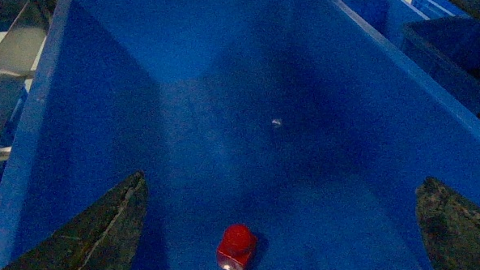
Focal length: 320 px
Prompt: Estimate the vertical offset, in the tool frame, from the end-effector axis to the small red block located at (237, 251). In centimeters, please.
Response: 19.5 centimeters down

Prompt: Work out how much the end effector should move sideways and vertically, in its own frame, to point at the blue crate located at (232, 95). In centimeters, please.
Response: 5.1 centimeters to the left; 18.0 centimeters down

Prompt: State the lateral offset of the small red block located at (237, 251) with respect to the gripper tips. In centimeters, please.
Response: 2.6 centimeters to the left

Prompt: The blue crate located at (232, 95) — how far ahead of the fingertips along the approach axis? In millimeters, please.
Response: approx. 401 millimeters

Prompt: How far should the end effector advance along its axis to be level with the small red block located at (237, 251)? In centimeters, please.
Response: approx. 11.6 centimeters

